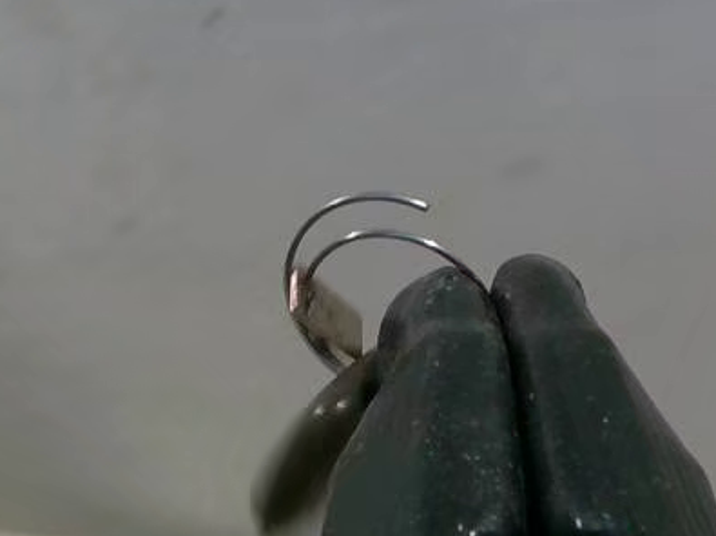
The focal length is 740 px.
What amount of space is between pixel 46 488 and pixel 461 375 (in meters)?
1.120

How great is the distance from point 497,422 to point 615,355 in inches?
0.64

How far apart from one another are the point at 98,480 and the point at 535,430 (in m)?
1.043

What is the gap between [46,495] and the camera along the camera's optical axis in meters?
1.071

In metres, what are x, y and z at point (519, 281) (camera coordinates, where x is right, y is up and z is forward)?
(0.021, -0.002, 0.094)

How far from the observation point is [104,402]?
3.013 ft

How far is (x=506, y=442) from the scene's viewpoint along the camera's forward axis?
6.3 centimetres

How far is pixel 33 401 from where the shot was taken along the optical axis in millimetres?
960

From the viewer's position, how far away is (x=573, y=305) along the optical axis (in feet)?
0.277

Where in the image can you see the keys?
(314,471)

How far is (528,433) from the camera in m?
0.066

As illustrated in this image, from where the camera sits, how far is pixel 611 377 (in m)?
0.068

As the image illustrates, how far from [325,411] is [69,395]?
910 millimetres

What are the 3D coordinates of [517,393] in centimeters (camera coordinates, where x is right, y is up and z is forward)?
(1.6, -1.2, 7.2)

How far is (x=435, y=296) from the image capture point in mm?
89
